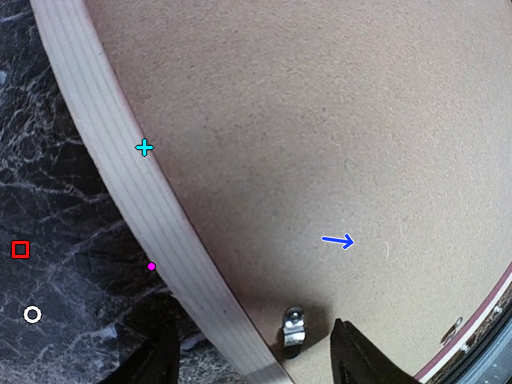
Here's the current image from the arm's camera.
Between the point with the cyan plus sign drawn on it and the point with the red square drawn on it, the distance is 0.063 m.
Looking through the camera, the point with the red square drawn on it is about 0.074 m away.
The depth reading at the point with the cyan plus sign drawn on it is 0.072 m.
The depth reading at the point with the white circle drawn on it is 0.078 m.
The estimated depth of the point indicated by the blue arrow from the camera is 0.100 m.
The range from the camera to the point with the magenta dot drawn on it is 0.089 m.
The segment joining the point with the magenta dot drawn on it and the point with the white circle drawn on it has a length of 0.058 m.
